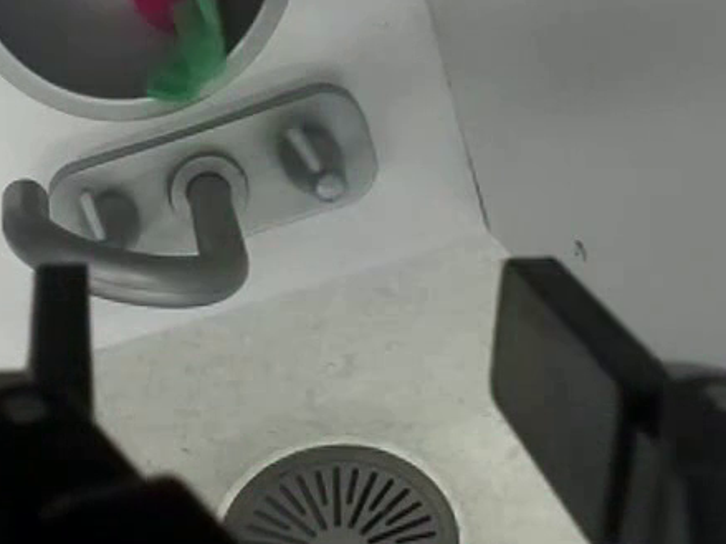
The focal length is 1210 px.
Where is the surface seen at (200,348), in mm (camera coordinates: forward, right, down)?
(1094, -146, 69)

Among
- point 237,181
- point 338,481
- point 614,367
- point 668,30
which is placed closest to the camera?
point 614,367

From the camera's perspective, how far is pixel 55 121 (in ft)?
1.85

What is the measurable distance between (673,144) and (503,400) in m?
0.17

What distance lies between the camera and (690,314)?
37.3cm

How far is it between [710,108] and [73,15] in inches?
13.80

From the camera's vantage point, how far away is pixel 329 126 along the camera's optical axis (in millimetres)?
573

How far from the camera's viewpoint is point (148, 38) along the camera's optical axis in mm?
575

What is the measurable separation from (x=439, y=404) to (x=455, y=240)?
562mm

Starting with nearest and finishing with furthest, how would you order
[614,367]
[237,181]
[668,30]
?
[614,367]
[668,30]
[237,181]

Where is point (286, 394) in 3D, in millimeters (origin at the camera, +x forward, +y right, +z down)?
(1129, -71, 112)

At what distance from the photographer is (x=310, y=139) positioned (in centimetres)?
56.5

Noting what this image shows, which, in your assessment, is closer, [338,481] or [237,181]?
[237,181]

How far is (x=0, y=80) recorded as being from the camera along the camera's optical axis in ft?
1.81

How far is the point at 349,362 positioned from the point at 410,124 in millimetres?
560

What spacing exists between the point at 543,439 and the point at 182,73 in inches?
16.74

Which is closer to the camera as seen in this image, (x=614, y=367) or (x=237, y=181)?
(x=614, y=367)

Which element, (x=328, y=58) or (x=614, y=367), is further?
(x=328, y=58)

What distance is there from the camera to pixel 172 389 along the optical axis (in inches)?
43.44

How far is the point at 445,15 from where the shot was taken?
0.55m

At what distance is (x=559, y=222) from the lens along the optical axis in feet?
1.58

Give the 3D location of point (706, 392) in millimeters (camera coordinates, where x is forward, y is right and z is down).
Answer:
(138, 34, 12)

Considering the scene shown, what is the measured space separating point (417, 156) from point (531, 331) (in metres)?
0.44
